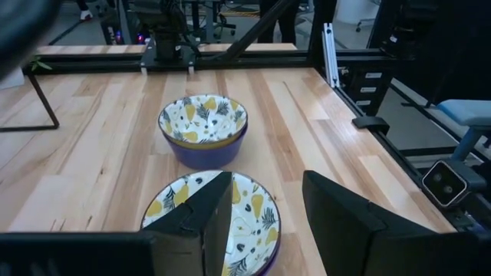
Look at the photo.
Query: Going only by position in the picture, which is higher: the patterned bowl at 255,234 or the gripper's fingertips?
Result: The gripper's fingertips.
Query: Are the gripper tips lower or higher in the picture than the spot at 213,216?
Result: Higher.
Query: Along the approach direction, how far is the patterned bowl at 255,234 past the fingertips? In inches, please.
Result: 4.0in.
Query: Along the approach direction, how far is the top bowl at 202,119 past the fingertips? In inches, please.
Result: 11.2in.
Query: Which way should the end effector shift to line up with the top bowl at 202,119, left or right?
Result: Left.
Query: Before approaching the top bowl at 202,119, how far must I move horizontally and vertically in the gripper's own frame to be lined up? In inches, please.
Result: Left: 3.3in, down: 1.9in.
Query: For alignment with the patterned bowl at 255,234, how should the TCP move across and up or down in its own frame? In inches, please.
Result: Left: 0.1in, down: 4.5in.
